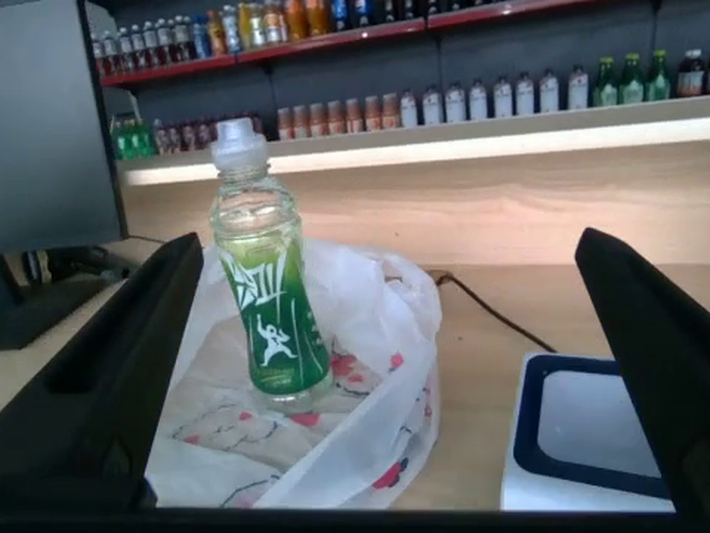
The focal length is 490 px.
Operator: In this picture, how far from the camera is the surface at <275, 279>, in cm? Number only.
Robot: 37.5
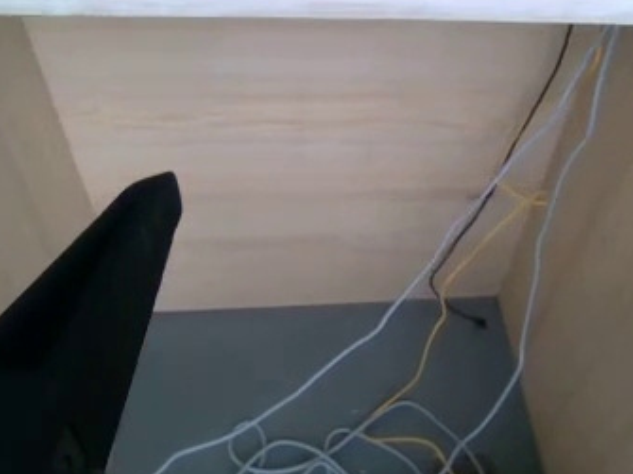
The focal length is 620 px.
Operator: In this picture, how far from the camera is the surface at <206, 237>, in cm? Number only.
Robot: 113.8
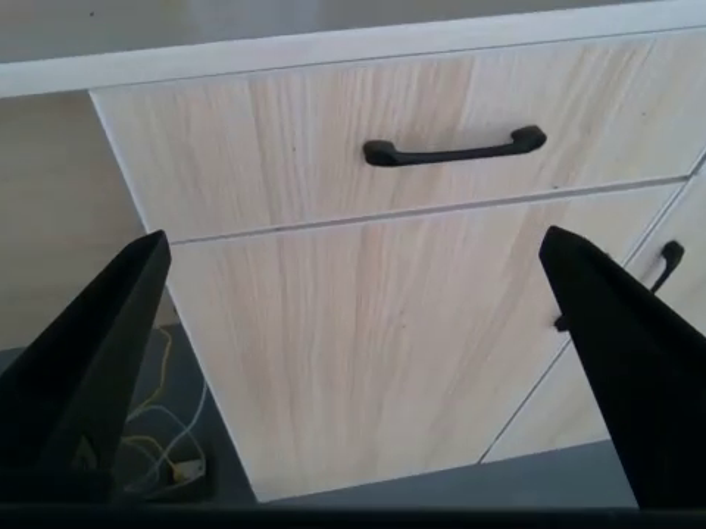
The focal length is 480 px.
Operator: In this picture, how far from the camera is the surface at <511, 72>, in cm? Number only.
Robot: 32.1
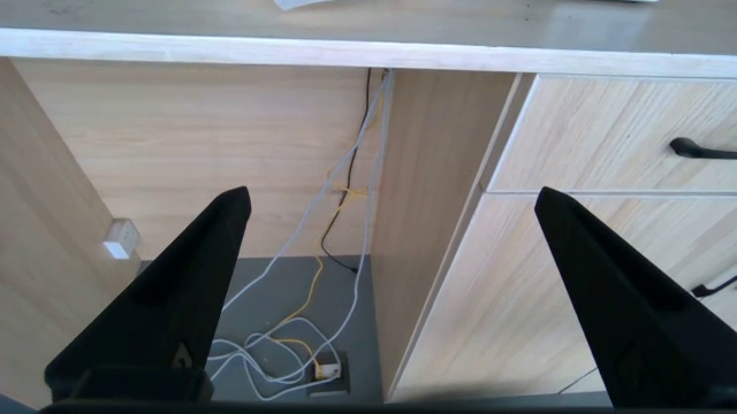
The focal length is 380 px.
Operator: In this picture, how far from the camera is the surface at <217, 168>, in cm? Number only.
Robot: 100.2
